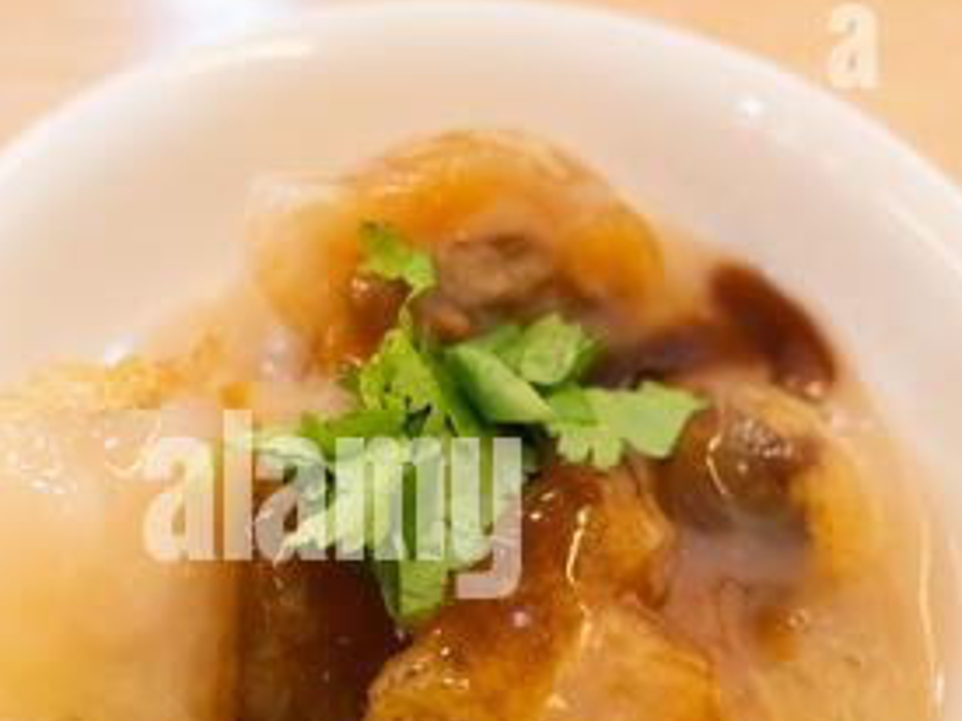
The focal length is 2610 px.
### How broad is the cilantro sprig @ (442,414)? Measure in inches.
1.6in

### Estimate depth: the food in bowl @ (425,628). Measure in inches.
9.4in

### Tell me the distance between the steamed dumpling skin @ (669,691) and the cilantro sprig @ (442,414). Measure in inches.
1.3in

